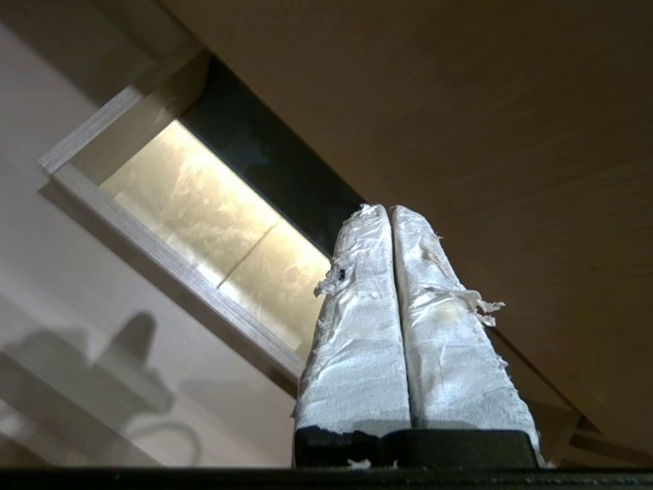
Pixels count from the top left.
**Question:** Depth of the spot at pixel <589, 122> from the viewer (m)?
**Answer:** 0.203 meters

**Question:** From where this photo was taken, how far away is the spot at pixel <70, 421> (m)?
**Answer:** 0.437 meters

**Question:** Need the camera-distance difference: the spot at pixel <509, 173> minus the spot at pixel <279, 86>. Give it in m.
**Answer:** -0.091 meters

